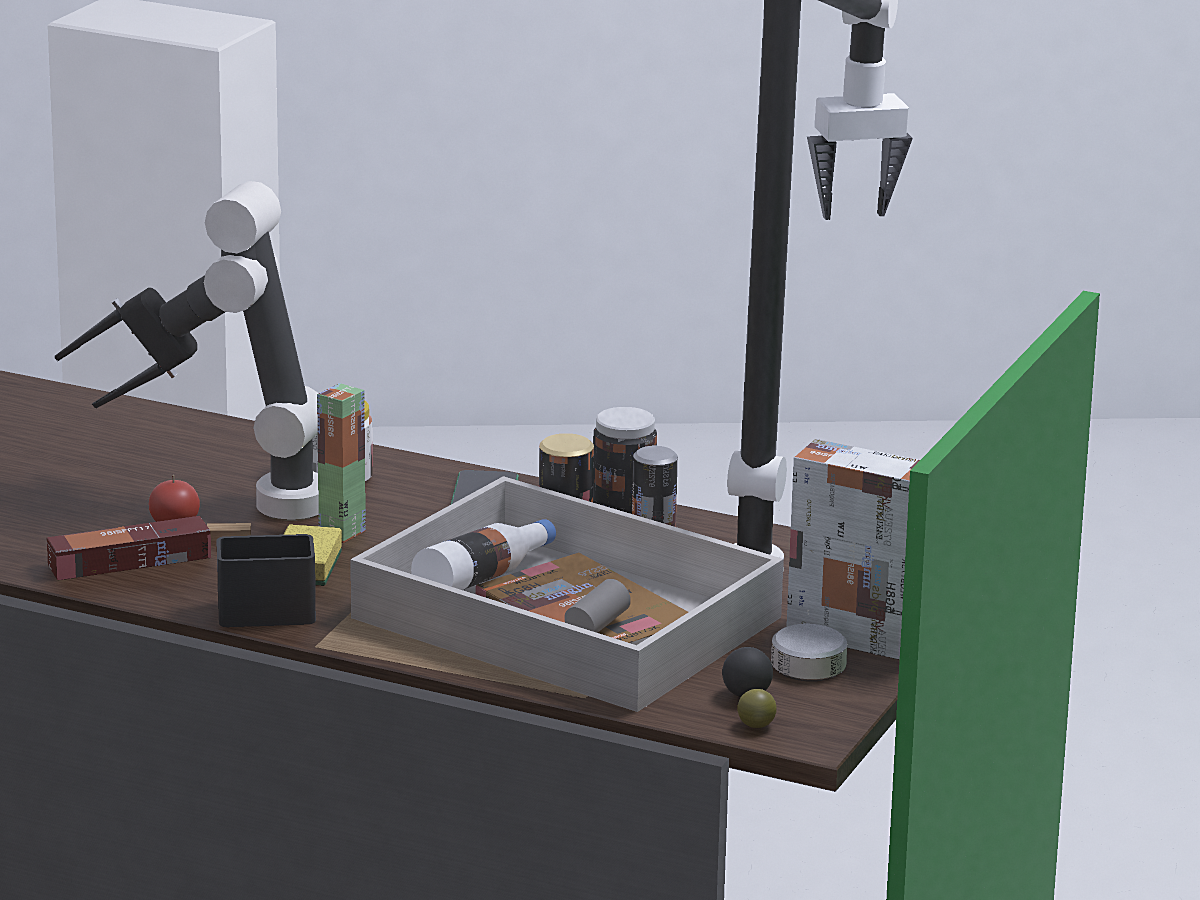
(1) what is distance of the can at pixel [809, 652] to the camera
In feet, please. A rough figure will do. Digits only.
Solution: 14
(2) Range to the cylinder at pixel [599, 606]? In feet, please. A rough figure will do. Digits only.
Solution: 14
(3) Looking at this photo, is the box at pixel [849, 543] farther from the camera than the point at [534, 390]? Return a boolean.
Solution: false
(4) What's the distance from my viewpoint to the point at [798, 314]? In feet, please. A rough figure will do. Digits only.
Solution: 22
(5) whats closer to the camera the point at [447, 628] or the point at [686, 492]
Solution: point at [447, 628]
(6) Can you see whether the point at [811, 189] or the point at [224, 289] is farther from the camera?
Solution: point at [811, 189]
(7) distance from camera to the point at [481, 331]? In feet, please. A rough figure will do. Digits only.
Solution: 22
(8) I need the actual distance from the point at [481, 331] to the cylinder at pixel [599, 606], not the on-screen one. In feet, please. A rough figure will do. Digits only.
Solution: 9
